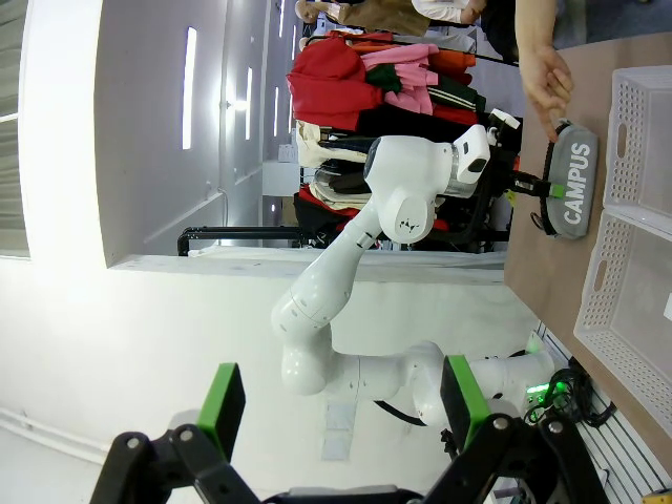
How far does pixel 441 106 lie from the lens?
1.701 meters

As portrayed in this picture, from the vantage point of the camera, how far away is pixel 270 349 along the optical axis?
1.977 meters

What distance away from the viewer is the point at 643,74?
0.351 meters

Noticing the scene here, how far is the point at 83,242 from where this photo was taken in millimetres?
1785

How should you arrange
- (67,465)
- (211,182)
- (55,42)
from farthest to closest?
(211,182)
(67,465)
(55,42)

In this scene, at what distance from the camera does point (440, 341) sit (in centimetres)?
203.5

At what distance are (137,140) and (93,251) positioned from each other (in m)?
0.771

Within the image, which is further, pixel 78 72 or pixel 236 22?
pixel 236 22

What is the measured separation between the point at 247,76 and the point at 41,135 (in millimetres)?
3401

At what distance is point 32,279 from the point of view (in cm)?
183.7

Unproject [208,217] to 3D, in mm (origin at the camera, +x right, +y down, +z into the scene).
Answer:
(-1289, -416, 3627)

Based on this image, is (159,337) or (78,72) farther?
(159,337)

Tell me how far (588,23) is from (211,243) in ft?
8.791

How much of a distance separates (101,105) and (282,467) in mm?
2467

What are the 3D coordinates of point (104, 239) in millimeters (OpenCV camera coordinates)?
(-1296, -110, 1838)

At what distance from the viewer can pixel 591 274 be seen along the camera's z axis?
503 millimetres

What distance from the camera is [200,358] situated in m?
2.001

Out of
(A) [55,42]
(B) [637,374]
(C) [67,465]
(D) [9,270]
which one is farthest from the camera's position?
(C) [67,465]

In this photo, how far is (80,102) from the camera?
153.6 cm

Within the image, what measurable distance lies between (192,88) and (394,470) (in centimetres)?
338.4

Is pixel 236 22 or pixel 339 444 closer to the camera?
pixel 339 444

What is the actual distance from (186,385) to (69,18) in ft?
7.285

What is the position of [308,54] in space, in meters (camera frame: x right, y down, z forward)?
(-0.150, -1.027, 1.711)
